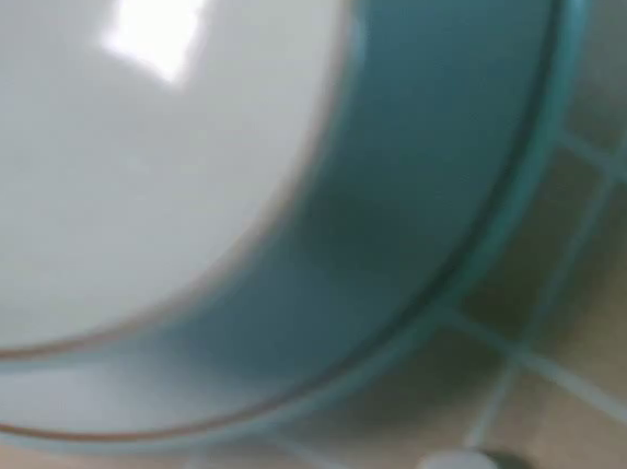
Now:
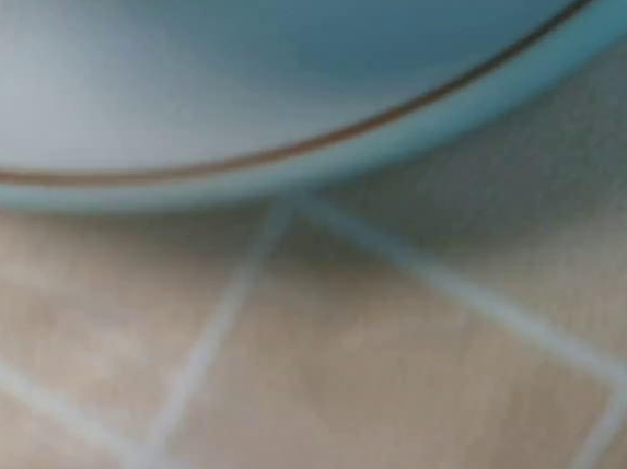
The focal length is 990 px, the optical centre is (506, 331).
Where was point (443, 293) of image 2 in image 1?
out of view
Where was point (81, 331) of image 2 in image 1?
out of view
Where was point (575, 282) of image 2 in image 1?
[398, 462]
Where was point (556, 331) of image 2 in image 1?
out of view
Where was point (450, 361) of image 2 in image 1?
out of view
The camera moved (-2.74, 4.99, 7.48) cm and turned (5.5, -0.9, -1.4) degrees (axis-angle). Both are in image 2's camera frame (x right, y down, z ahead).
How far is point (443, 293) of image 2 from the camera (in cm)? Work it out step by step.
In image 1: out of view, so can't triangulate
Estimated depth ≈ 12.0 cm
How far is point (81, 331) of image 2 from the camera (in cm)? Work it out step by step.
In image 1: out of view, so can't triangulate
Estimated depth ≈ 12.4 cm
